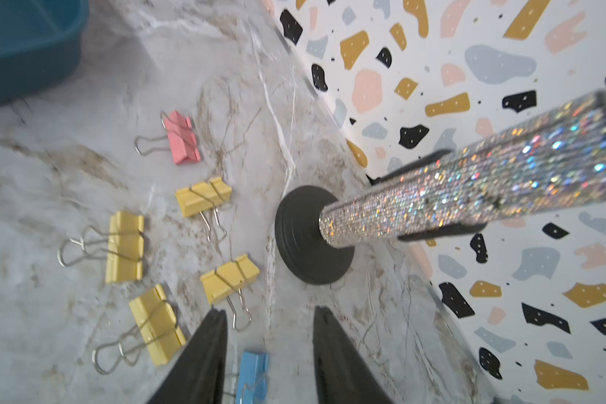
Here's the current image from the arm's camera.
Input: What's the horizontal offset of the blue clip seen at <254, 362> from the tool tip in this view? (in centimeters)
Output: Around 1.6 cm left.
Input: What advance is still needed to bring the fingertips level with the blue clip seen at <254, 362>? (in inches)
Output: Roughly 2.9 in.
